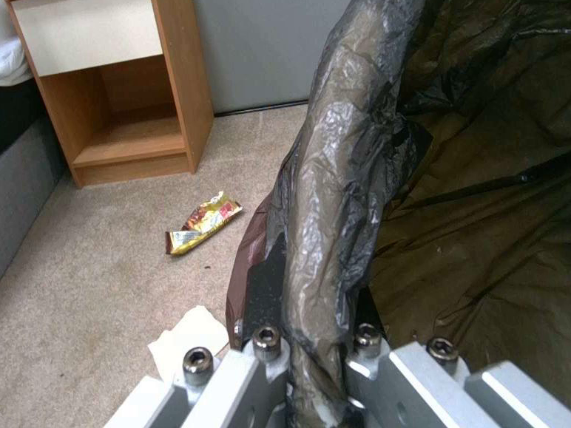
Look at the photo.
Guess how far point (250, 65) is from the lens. about 1.109 m
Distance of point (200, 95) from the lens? about 1.033 m
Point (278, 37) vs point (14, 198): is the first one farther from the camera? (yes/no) yes
